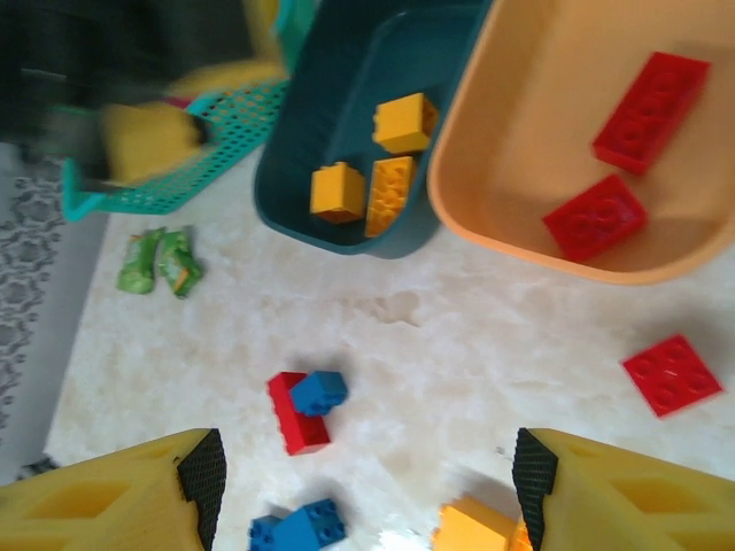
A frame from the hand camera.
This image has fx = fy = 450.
required vertical gripper shift to the orange tub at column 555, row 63, wrist frame (m; positive means down): -0.07
the red lego at column 657, row 103 alignment move from the gripper's centerline (m; use signs: + is right and down): 0.17, -0.05
the orange tub sideways correction (m; use signs: + is right): 0.13
viewer distance to the blue brick at column 323, row 390 (m): 0.34
side offset from the fingertips to the blue brick at column 323, row 390 (m; positive means right): -0.03
